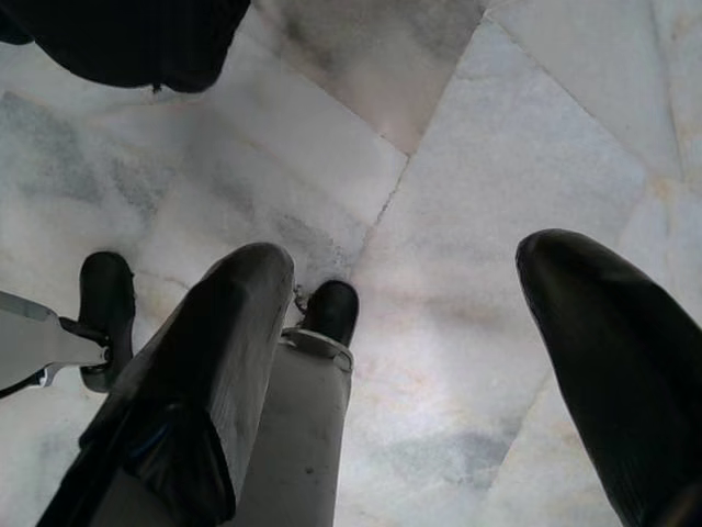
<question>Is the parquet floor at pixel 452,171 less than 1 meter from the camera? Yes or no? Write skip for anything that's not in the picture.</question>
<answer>skip</answer>
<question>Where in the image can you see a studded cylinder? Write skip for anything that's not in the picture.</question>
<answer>skip</answer>
<question>Give a pixel on the marble floor, and its distance along the optical axis in meters. Write skip for anything that's not in the picture.</question>
<answer>528,144, 0.598 meters</answer>
